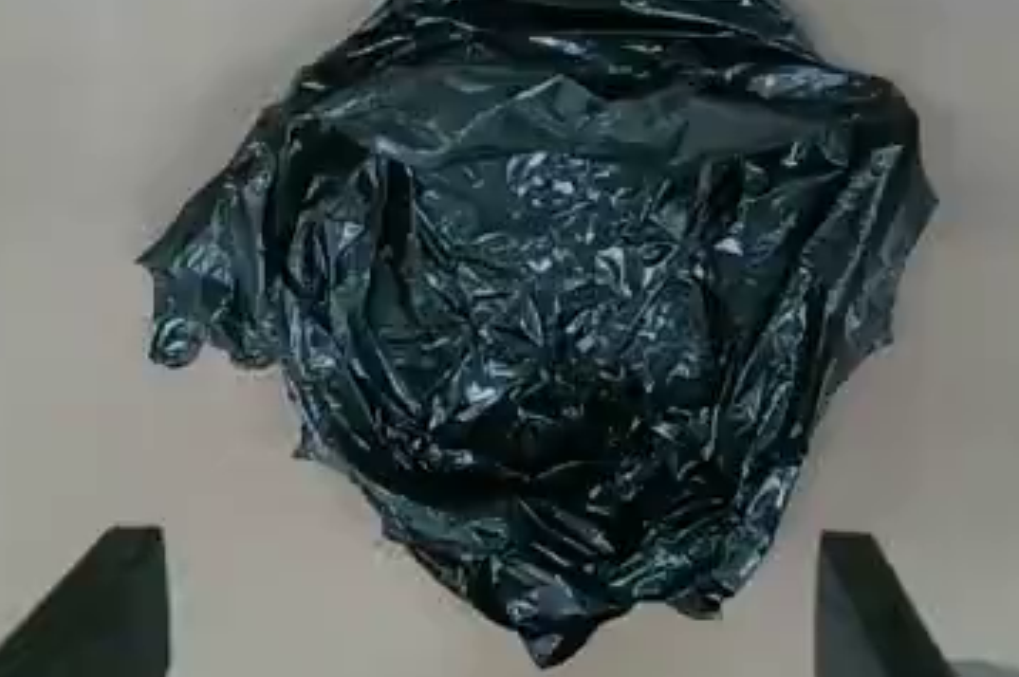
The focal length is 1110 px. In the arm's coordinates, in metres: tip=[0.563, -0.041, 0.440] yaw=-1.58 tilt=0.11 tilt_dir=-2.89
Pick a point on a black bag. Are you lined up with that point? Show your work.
Black bag: at (553, 263)
Spot straight below the gripper: (528, 136)
Offset right in the image: about 0.011 m
Offset up in the image: about -0.093 m
Image right, in the arm's axes = (cos(yaw), sin(yaw)) = (cos(-1.58), sin(-1.58)) = (-0.009, -1.000)
Image up, in the arm's axes = (-sin(yaw), cos(yaw)) = (1.000, -0.009)
Move = offset right * image right + offset up * image up = 0.011 * (-0.009, -1.000) + (-0.093) * (1.000, -0.009) = (-0.093, -0.010) m
Target = tip + move = (0.563, -0.041) + (-0.093, -0.010) = (0.470, -0.051) m
Distance to move = sqrt((-0.093)^2 + (-0.010)^2) = 0.094 m
Lined up (within 0.02 m)? 0.094 >= 0.02, so no
